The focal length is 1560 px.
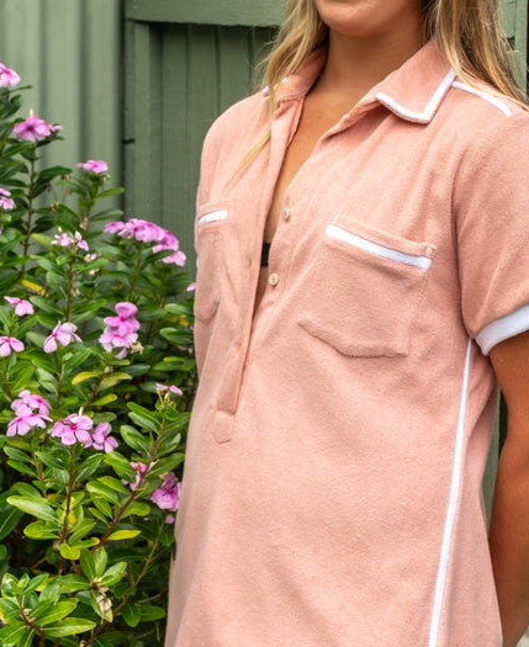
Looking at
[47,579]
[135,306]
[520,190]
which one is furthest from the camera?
[135,306]

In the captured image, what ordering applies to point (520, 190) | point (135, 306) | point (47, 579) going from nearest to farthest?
point (520, 190)
point (47, 579)
point (135, 306)

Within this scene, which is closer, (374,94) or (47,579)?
(374,94)

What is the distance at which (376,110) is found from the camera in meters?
2.20

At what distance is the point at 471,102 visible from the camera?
6.91ft

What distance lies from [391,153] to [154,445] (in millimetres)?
912

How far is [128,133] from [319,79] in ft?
5.77

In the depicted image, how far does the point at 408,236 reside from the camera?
2.07 metres

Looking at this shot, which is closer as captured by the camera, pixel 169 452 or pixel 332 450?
pixel 332 450

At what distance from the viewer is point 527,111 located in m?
2.09

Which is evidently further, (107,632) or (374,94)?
(107,632)

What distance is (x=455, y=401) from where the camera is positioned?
2108 millimetres

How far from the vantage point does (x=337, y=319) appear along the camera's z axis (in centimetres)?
210

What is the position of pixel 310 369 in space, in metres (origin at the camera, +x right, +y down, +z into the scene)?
(0.06, 0.06, 2.11)

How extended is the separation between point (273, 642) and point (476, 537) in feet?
1.02

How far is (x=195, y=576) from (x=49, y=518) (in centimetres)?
55

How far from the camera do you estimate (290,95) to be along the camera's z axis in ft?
7.80

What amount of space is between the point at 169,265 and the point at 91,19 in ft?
2.64

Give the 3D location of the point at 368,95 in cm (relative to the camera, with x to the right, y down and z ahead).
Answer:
(15, -32, 219)

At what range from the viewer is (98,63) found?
4.04 metres

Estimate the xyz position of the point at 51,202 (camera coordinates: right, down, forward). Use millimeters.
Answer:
(-544, -308, 3980)

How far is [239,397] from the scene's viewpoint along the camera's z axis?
2.18 m

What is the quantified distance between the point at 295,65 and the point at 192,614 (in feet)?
2.75
